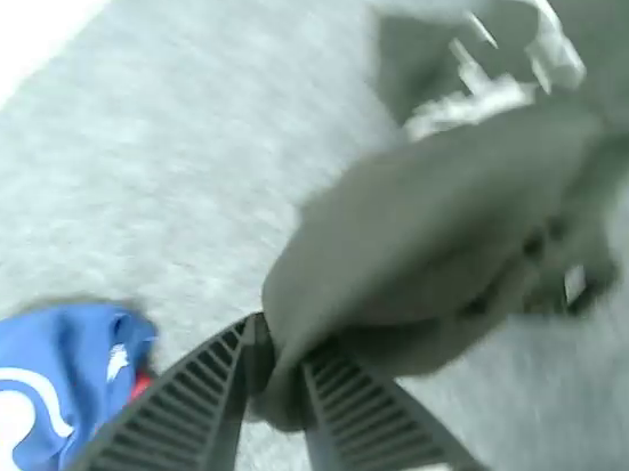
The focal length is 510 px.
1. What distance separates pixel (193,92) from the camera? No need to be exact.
Roughly 0.38 m.
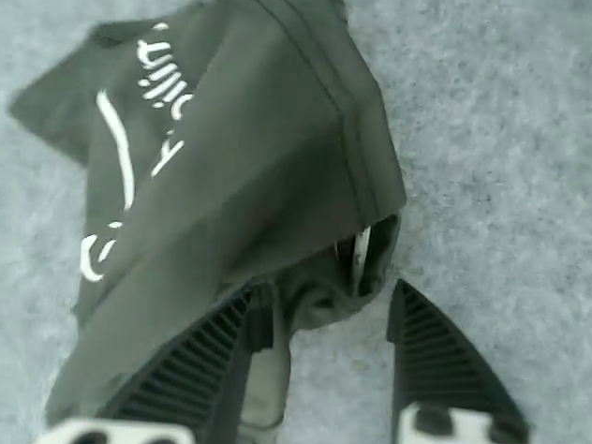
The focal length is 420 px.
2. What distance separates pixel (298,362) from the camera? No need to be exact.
Roughly 0.21 m.
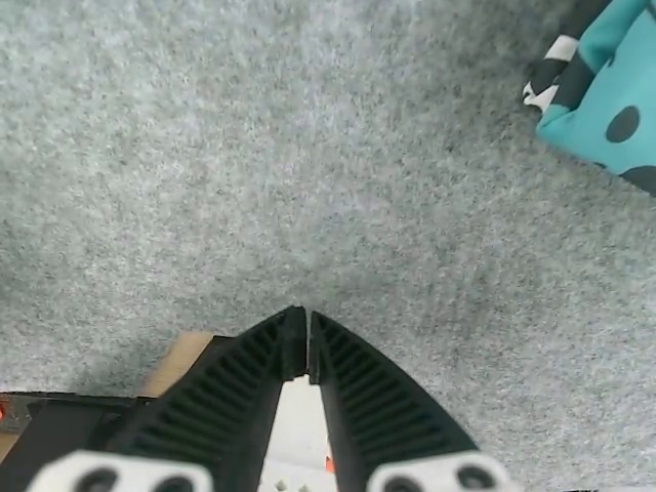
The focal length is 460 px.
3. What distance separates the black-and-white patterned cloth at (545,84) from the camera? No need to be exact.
Roughly 0.16 m.
